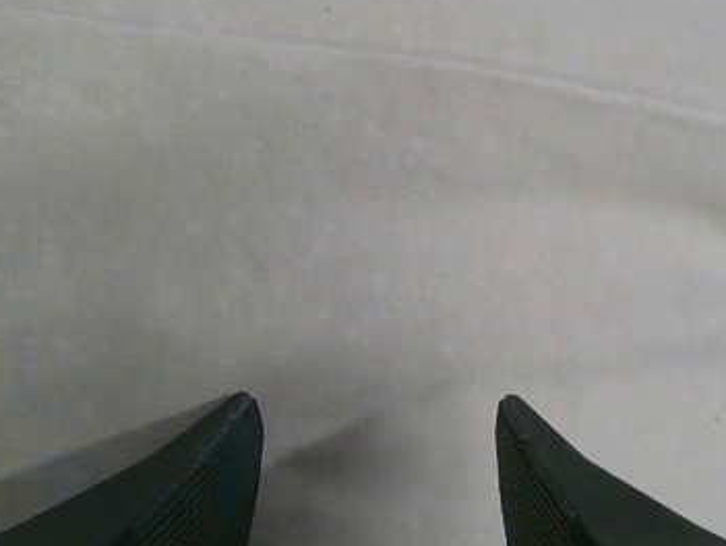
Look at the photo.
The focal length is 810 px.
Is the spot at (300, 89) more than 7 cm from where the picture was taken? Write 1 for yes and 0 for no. 1
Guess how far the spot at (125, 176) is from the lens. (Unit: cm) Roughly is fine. 15 cm
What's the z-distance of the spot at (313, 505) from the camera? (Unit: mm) 158 mm
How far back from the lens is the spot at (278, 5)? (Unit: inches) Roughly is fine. 6 in
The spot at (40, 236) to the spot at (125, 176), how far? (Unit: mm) 18 mm
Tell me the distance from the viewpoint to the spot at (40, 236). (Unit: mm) 140 mm
